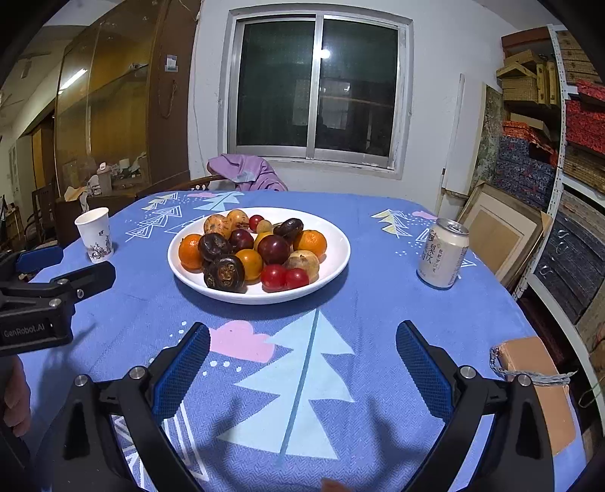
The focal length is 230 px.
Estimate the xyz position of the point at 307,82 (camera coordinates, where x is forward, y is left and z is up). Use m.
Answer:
(1.168, -0.024, 1.106)

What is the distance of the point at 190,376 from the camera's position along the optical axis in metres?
0.083

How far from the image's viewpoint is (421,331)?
23.2 centimetres

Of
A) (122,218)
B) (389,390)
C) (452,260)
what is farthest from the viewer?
(122,218)

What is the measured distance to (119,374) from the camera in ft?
0.493

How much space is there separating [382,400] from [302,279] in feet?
0.479

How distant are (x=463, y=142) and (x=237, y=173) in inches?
53.97

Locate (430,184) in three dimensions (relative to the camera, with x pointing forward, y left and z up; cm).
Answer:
(129.3, -81.1, 47.1)

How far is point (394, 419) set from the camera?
0.478ft

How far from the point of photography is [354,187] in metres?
1.369

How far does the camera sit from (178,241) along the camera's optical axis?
307 mm

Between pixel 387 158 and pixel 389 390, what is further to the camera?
pixel 387 158

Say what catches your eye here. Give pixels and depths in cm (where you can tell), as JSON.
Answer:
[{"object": "white plate", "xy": [333, 265]}, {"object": "brown packet", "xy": [553, 413]}, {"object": "plum", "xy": [273, 249], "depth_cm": 27.3}, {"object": "paper cup", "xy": [95, 235]}, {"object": "drink can", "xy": [443, 253], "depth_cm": 27.6}]

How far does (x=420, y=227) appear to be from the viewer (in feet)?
1.582

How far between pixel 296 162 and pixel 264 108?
0.458 m

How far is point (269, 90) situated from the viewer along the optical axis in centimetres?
122.6

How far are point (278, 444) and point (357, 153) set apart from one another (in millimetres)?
1523
